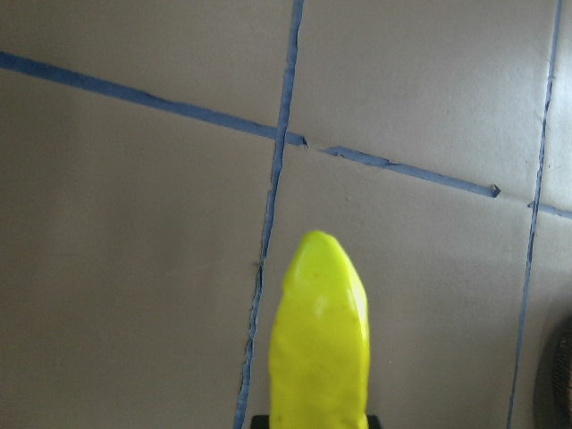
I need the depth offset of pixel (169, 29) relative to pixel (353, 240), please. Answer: Roughly -9.5 centimetres.
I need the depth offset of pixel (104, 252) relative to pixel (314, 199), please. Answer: Roughly -8.6 centimetres.
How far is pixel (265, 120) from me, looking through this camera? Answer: Roughly 34.4 centimetres.
